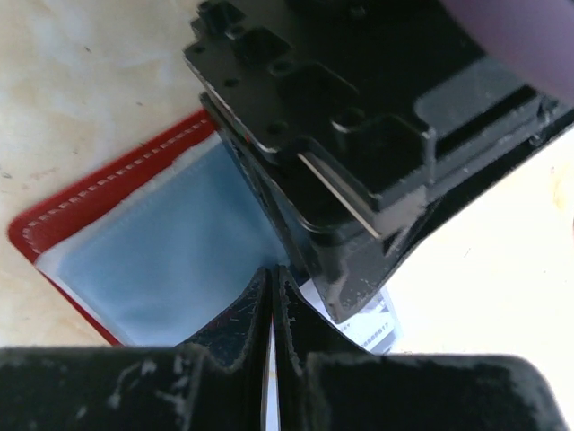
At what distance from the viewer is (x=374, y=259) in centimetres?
11.2

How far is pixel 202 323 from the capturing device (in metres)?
0.137

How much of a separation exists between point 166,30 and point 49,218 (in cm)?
6.2

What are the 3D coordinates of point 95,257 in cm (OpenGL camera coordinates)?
(-5.5, -1.2, -11.0)

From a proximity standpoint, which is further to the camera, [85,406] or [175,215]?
[175,215]

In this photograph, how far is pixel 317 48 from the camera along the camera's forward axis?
0.220ft

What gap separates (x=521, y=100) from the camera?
6.8 centimetres

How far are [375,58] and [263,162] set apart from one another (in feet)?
0.095

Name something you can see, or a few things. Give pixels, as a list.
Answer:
- printed credit card (363, 335)

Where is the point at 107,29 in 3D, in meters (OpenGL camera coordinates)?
(-0.048, 0.049, -0.102)

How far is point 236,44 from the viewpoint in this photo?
7.9 cm

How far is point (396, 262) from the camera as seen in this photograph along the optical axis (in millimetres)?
124

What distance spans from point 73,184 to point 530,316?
0.331 meters

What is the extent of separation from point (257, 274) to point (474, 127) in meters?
0.086

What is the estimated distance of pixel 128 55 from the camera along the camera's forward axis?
0.350ft

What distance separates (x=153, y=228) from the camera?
0.118 metres

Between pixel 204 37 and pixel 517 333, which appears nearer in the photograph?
pixel 204 37

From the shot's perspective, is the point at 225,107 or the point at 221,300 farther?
the point at 221,300
